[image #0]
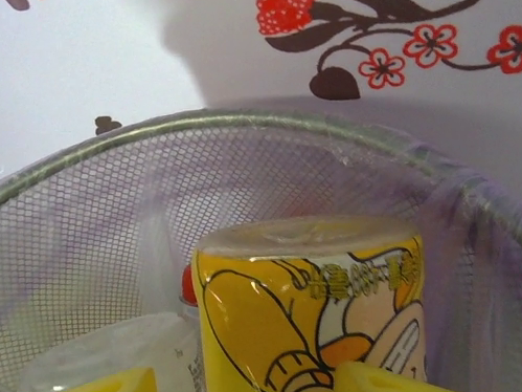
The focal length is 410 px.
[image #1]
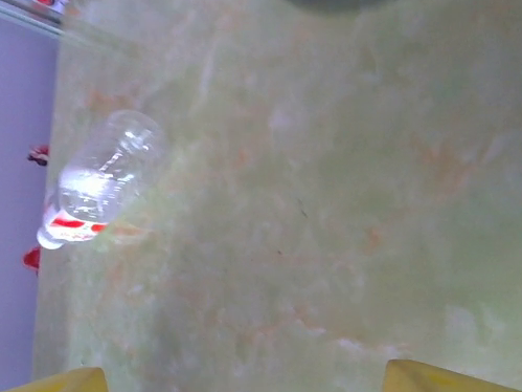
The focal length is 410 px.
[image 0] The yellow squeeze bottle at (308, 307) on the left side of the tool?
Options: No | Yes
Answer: No
